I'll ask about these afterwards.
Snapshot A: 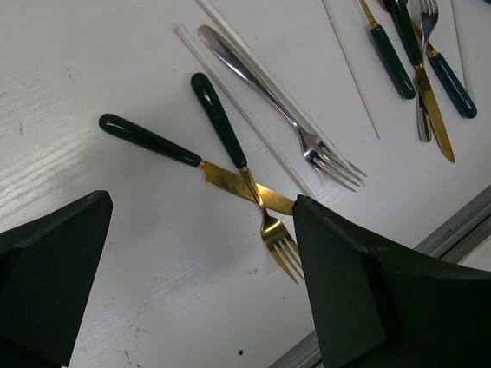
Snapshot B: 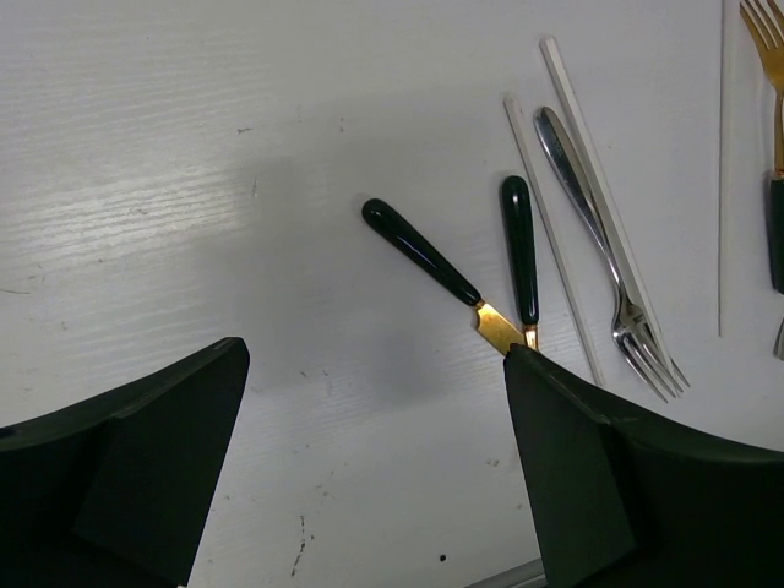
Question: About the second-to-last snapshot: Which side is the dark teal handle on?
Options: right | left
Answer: left

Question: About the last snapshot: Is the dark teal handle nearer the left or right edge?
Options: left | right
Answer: right

